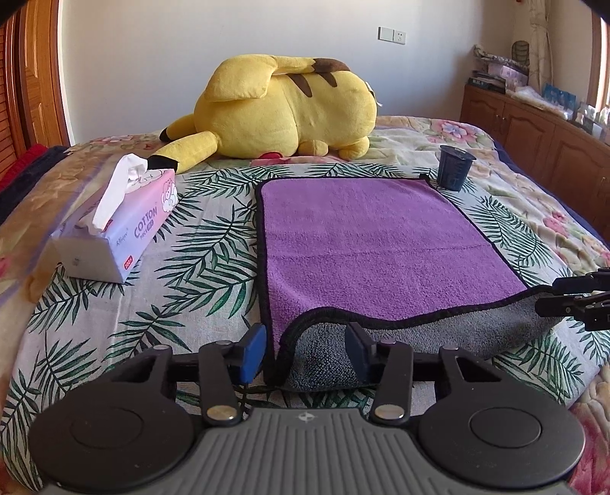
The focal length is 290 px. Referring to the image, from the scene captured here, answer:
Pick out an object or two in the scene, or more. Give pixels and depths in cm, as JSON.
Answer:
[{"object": "pink tissue pack", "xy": [122, 225], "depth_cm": 21.7}, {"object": "dark blue cup", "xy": [453, 168], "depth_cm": 41.4}, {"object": "yellow plush toy", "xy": [282, 110], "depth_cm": 48.6}, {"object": "purple towel", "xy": [373, 244], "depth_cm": 29.0}]

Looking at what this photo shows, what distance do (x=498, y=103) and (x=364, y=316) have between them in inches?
68.16

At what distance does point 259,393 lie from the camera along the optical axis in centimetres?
16.6

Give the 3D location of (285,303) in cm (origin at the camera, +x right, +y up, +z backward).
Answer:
(-1.7, -3.0, -21.5)

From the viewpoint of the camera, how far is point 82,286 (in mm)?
219

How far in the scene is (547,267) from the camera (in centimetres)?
29.1

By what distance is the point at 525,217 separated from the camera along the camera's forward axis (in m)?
0.457

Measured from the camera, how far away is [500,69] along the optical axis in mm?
1093

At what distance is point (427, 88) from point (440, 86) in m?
0.105

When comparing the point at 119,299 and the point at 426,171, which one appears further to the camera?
the point at 426,171

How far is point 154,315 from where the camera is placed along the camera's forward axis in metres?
0.205

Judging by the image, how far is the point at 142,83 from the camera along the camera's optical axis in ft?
3.647

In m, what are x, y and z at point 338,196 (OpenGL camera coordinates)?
(0.040, 0.089, -0.368)

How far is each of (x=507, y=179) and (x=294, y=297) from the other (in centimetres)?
70.6

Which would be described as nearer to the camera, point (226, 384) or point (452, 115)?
point (226, 384)

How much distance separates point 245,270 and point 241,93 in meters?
0.358

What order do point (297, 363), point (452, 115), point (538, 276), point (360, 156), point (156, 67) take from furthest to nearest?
point (452, 115), point (156, 67), point (360, 156), point (538, 276), point (297, 363)

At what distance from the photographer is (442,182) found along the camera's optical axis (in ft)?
1.456
